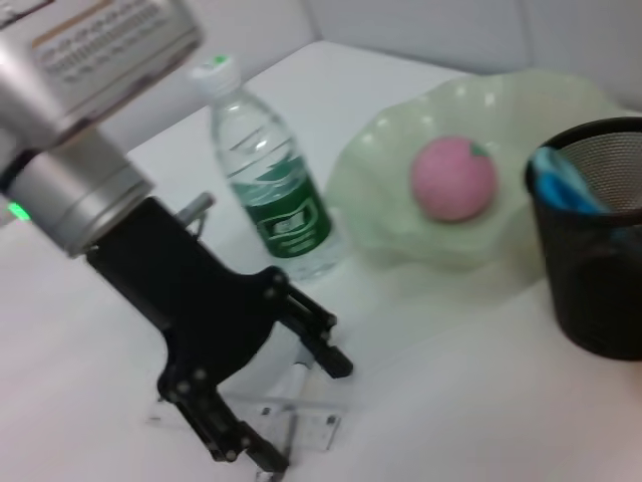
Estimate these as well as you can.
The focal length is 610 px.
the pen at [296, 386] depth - 388 mm.
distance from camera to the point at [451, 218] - 451 mm.
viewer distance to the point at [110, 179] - 282 mm.
